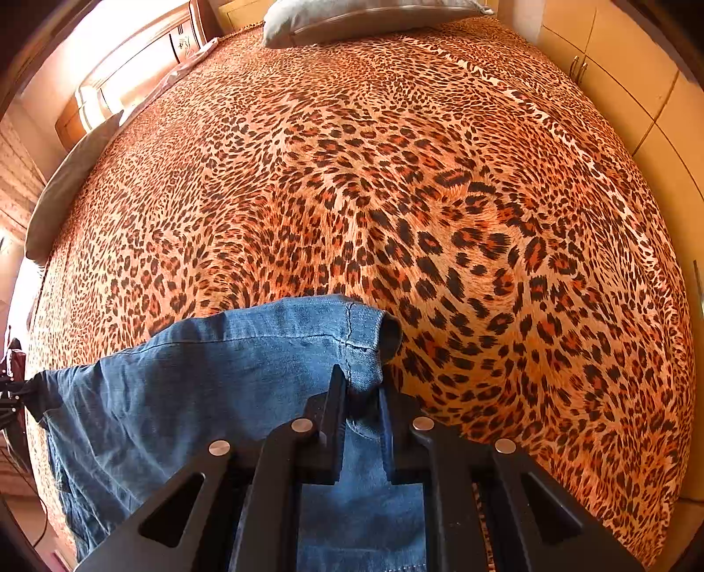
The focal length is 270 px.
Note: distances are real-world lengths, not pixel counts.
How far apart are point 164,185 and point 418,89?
1.121 feet

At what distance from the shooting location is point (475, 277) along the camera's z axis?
168mm

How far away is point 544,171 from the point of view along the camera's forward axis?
0.191m

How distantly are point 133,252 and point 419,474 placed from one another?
33.8 centimetres

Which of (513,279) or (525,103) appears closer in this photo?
(513,279)

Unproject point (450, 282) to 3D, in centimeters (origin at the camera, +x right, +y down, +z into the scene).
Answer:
(6.3, -1.2, 17.0)

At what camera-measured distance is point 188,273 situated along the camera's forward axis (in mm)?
204

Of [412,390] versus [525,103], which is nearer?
[412,390]

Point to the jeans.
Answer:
(211, 383)

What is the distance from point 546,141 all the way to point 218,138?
39.8 cm

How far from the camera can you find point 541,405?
0.135 meters

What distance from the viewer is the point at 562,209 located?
0.176 metres

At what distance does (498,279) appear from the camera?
0.542 ft

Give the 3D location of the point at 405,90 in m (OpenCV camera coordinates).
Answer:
(0.060, -0.255, 0.251)

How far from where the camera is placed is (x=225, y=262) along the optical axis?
0.666 ft

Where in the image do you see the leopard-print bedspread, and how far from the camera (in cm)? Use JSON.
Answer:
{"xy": [440, 175], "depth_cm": 20.0}

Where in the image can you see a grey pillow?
(364, 19)

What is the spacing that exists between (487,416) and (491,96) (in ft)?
1.170

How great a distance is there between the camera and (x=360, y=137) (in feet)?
0.745
